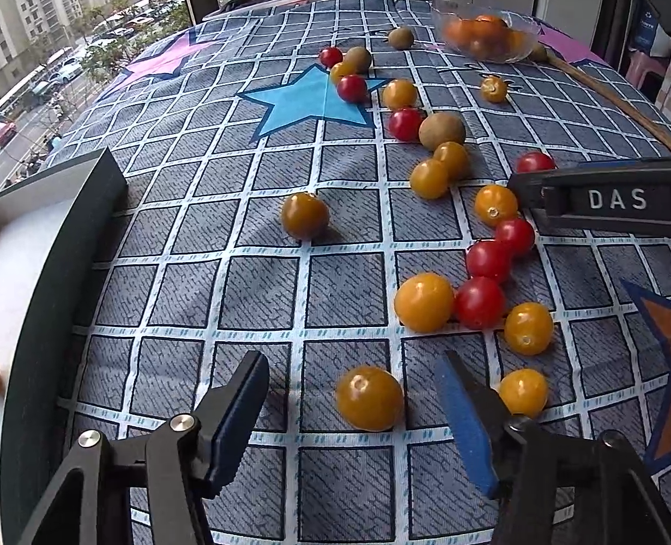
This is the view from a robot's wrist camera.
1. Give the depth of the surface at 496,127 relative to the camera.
20.5 cm.
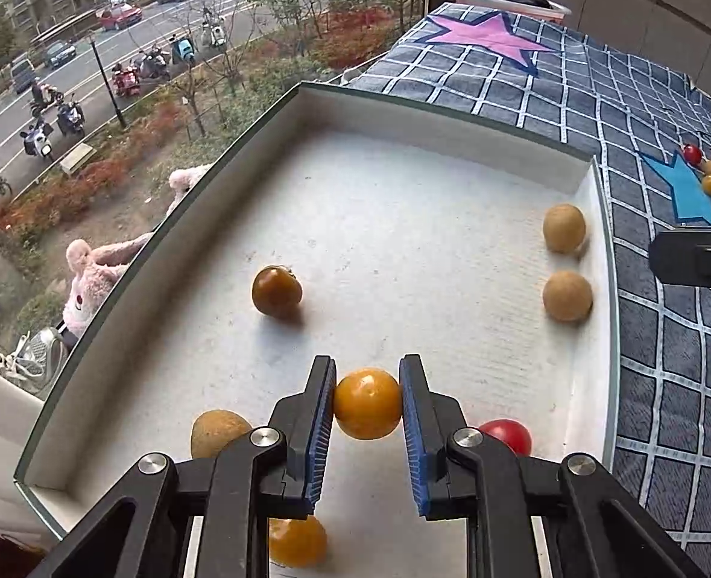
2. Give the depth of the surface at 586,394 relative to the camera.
13.2 cm.
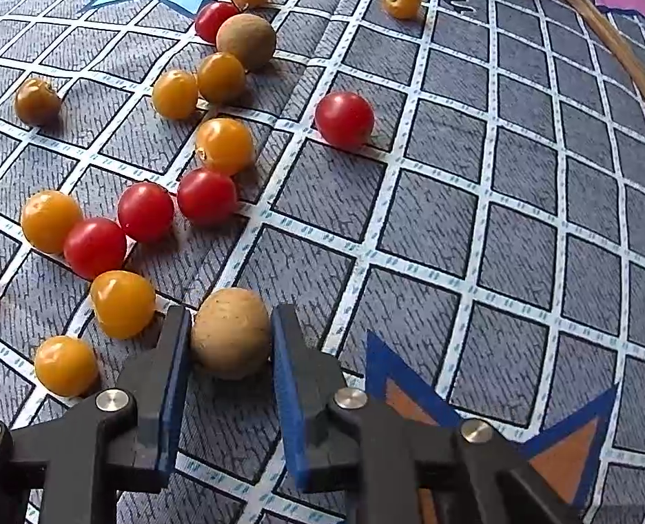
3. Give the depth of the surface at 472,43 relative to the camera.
20.4 cm.
